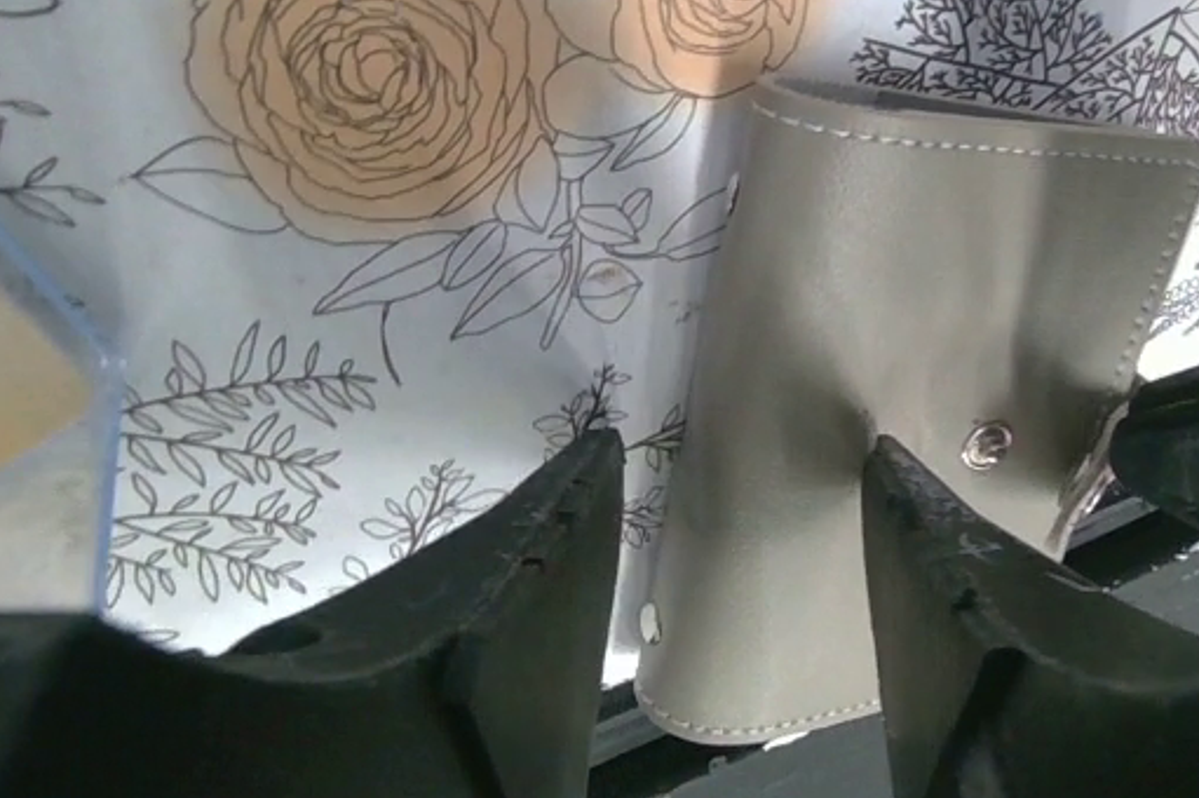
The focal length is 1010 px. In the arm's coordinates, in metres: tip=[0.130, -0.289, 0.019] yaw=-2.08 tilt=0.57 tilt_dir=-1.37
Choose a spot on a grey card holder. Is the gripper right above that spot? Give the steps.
Grey card holder: pixel (949, 247)
Where the gripper would land: (736, 454)
Error right in the picture ≈ 0.029 m
Error up in the picture ≈ 0.031 m
Picture right, in the arm's axes = (cos(yaw), sin(yaw)) = (cos(-2.08), sin(-2.08)) = (-0.487, -0.873)
Picture up, in the arm's axes = (-sin(yaw), cos(yaw)) = (0.873, -0.487)
Move = error right × picture right + error up × picture up = 0.029 × (-0.487, -0.873) + 0.031 × (0.873, -0.487) = (0.013, -0.040) m
New position = tip + move = (0.130, -0.289) + (0.013, -0.040) = (0.143, -0.329) m
Distance to move = √(0.013² + (-0.040)²) = 0.042 m
Lined up (within 0.02 m)? 0.042 ≥ 0.02, so no
